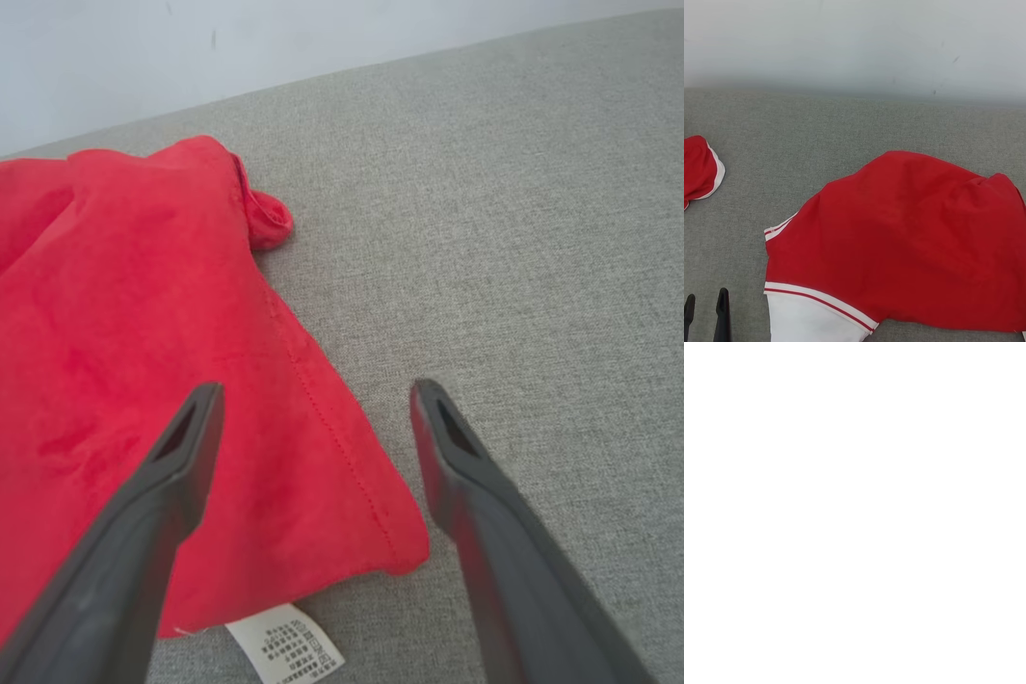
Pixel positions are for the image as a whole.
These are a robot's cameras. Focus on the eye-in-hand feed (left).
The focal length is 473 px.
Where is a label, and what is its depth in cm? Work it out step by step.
Pixel: (285, 644)
Endpoints: (253, 665), (317, 624)
Size in the image = √((317 − 253)² + (665 − 624)²) = 76 px
Real size ≈ 2.2 cm
Depth = focal length × real size ÷ size in the image = 473 × 2.2 ÷ 76 = 13.7 cm
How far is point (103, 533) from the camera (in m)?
0.068
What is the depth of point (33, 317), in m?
0.207
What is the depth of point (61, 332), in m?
0.193
